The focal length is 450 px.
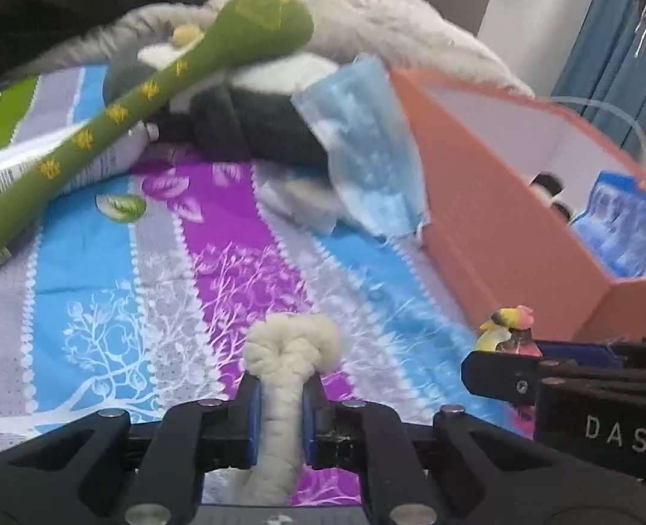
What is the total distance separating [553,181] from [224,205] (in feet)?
1.201

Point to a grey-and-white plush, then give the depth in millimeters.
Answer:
(247, 122), 416 millimeters

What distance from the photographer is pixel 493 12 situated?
1.757m

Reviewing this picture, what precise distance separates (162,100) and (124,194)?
9.1 centimetres

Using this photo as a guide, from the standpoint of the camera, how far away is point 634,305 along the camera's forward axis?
26.0 cm

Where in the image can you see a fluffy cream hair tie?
(290, 357)

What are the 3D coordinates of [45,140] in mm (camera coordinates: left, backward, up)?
(233, -321, 107)

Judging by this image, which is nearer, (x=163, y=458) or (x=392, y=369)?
(x=163, y=458)

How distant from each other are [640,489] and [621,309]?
0.809ft

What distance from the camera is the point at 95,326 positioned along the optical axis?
26.6cm

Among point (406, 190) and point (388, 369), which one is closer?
point (388, 369)

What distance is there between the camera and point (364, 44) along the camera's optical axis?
27.53 inches

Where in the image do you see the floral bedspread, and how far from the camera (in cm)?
(91, 285), 29.0 cm

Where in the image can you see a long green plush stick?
(139, 116)

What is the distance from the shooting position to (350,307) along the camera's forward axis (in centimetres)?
33.1

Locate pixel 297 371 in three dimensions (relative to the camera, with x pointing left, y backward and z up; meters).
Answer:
(0.008, -0.146, -0.036)

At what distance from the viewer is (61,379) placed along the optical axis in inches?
8.69

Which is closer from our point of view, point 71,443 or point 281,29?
point 71,443

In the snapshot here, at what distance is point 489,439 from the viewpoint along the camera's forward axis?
0.280 ft

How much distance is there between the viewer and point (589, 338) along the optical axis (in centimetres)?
26.4

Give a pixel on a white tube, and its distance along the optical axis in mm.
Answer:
[0,183], 290 mm

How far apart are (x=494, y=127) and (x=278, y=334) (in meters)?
0.505
